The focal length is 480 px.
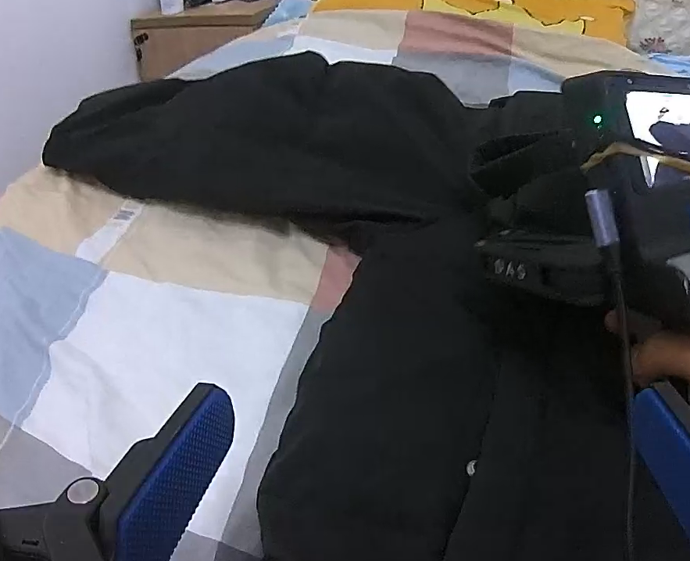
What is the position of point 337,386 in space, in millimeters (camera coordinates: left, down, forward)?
(4, 49, 221)

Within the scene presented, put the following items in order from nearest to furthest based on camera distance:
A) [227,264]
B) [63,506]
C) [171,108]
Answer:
[63,506], [227,264], [171,108]

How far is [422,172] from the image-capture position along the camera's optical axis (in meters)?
0.36

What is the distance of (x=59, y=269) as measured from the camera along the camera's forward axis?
0.36 metres

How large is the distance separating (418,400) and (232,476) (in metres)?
0.11

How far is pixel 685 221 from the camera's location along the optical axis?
15.3 centimetres

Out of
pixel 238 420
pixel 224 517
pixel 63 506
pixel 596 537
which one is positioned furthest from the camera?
pixel 238 420

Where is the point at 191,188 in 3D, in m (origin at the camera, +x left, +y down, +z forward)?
(0.131, -0.074, 0.387)

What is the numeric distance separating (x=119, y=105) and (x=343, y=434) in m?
0.43

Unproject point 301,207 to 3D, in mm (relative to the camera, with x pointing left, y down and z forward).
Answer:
(33, -53, 352)

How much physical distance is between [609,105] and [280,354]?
227 millimetres

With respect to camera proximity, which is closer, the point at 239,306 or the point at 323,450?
the point at 323,450

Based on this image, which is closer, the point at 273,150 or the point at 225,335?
the point at 225,335

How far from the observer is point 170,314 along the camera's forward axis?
12.61 inches

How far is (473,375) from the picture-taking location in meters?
0.23

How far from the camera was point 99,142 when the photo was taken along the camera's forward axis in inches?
17.05

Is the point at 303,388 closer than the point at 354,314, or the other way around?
the point at 303,388

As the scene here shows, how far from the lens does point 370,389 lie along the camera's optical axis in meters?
0.22

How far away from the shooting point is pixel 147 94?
1.499 ft

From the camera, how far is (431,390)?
0.22 meters

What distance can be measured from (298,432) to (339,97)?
0.959 feet

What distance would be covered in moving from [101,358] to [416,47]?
2.062 feet
